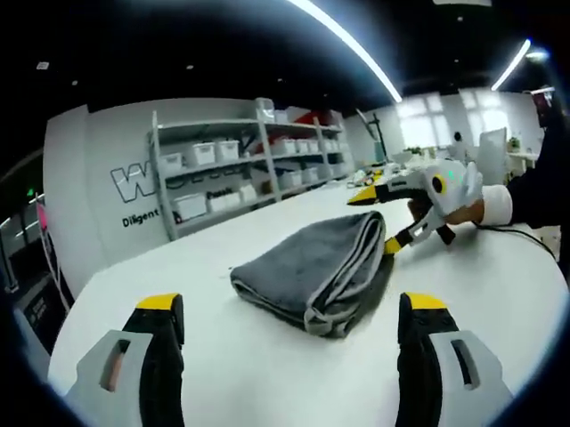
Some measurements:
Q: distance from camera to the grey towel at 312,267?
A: Approx. 21.4 cm.
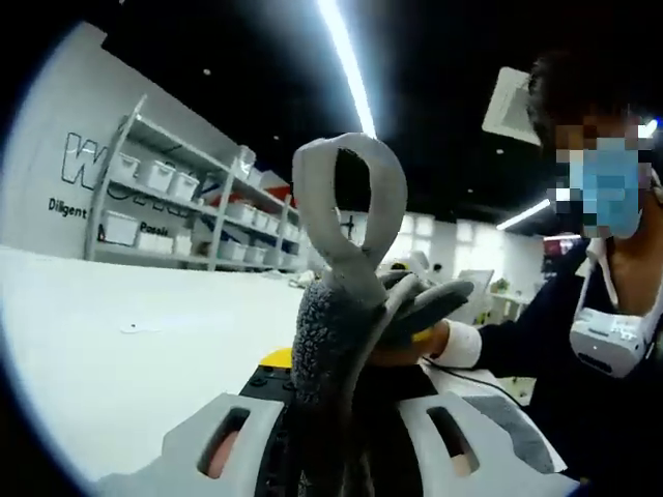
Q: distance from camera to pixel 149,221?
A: Approx. 188.0 cm.
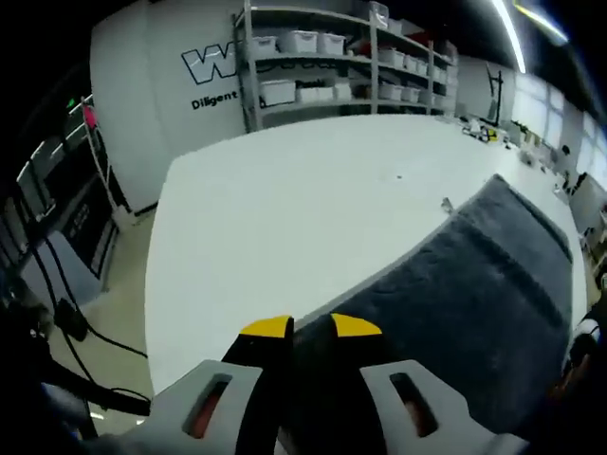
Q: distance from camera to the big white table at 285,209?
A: Approx. 30.7 cm.
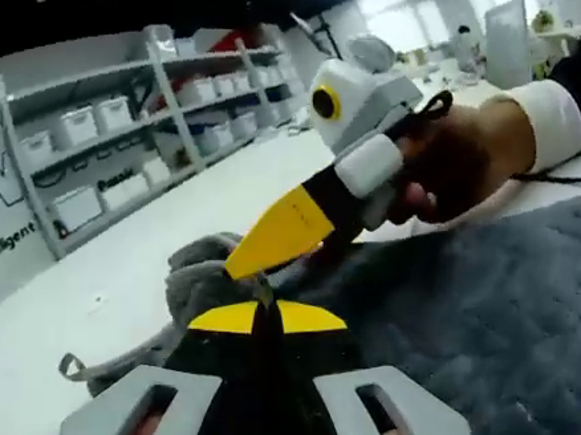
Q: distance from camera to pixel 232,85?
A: Approx. 315.8 cm.
